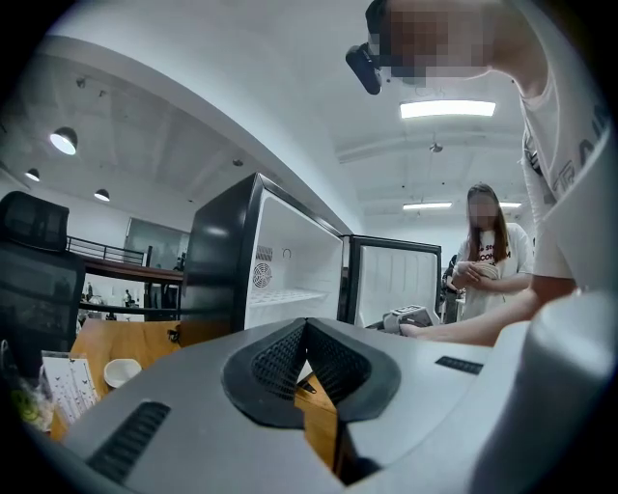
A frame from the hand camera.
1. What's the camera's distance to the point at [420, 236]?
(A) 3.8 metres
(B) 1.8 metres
A
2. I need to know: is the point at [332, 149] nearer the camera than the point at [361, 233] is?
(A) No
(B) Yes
B
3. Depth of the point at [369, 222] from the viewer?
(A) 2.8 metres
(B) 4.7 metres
B
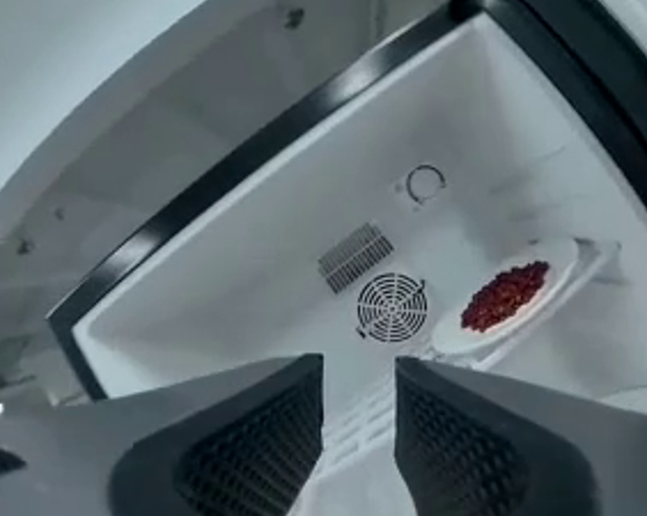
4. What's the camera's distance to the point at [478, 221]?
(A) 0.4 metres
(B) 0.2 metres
A
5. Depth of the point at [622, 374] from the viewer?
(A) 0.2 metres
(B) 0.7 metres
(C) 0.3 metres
C
